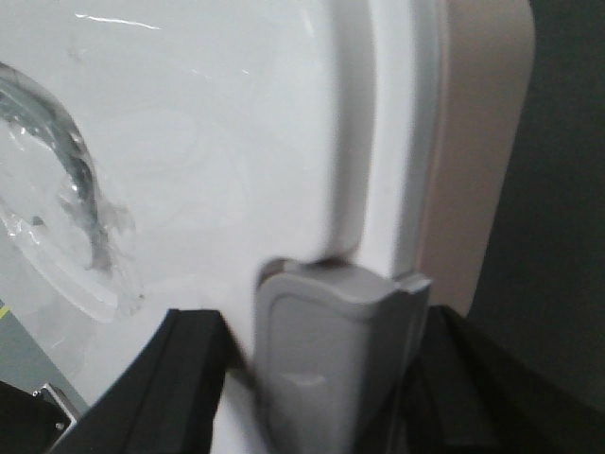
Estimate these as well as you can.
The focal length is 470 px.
What depth would a depth sensor at the camera report for the surface at (212, 375)? [cm] Return JSON.
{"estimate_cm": 9.2}

Which is the far one, the surface at (30, 126) or the white bin at (218, 124)? Return JSON.
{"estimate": "surface at (30, 126)"}

Tell me the depth offset from the surface at (461, 417) to the surface at (13, 16). [cm] Return JSON.
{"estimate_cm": 5.1}

how far the white bin at (218, 124) from the surface at (55, 233)
[cm] Return JSON.
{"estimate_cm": 10.3}

Distance of the surface at (418, 217) from the lens? [cm] Return JSON.
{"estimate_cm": 8.1}

